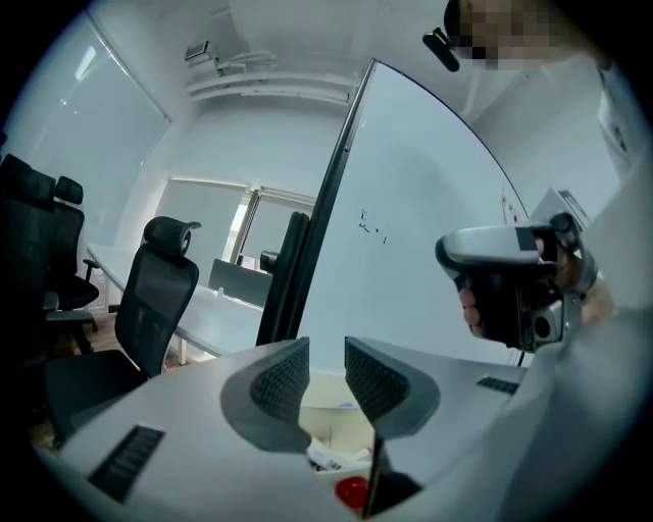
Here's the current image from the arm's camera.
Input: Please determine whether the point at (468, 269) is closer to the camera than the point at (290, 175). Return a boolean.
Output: True
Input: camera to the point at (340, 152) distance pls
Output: 17.6cm.
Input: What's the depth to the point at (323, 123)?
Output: 125.1cm.
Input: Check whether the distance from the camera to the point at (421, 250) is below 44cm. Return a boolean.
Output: True
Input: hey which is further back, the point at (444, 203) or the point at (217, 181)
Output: The point at (217, 181).
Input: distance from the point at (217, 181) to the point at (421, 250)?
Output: 179.5cm.
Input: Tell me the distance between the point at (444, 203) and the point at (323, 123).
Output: 166.9cm.
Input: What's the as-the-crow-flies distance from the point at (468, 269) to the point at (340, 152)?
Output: 19.6cm.
